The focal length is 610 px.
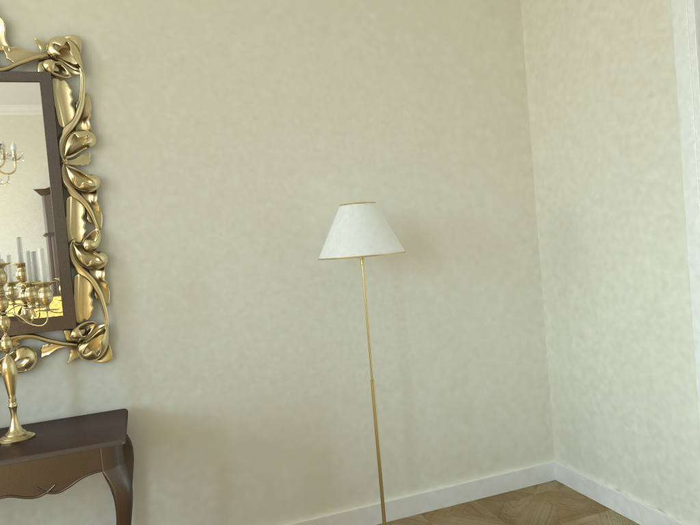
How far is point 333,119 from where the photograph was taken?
9.54 ft

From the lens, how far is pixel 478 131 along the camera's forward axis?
10.4 ft

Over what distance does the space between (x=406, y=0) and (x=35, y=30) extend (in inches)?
67.0

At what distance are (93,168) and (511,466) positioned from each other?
8.35ft

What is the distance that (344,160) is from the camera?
2.93 m

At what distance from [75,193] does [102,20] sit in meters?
0.75

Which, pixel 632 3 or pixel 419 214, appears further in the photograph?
pixel 419 214

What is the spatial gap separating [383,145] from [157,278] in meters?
1.25

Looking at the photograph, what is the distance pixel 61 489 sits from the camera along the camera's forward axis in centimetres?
205

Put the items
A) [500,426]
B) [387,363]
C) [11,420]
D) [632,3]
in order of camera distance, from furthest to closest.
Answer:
[500,426]
[387,363]
[632,3]
[11,420]

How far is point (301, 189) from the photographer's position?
2857 mm

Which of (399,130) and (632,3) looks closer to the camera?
(632,3)

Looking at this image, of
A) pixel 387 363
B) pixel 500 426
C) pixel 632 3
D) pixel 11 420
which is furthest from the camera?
pixel 500 426

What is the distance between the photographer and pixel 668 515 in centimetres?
261

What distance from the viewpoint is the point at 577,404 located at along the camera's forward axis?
10.2 ft

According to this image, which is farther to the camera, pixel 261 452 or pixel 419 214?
pixel 419 214

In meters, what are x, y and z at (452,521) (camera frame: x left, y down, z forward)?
(-0.49, 1.25, 2.93)

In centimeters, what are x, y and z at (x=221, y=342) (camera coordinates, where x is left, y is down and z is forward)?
(58, 36, 274)

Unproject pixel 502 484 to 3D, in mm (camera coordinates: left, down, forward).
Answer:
(-807, 1172, 3202)

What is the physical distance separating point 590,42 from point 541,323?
4.72ft

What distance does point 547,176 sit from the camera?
3.17 metres

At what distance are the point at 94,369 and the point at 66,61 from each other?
4.24ft

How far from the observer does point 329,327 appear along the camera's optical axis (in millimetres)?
2906
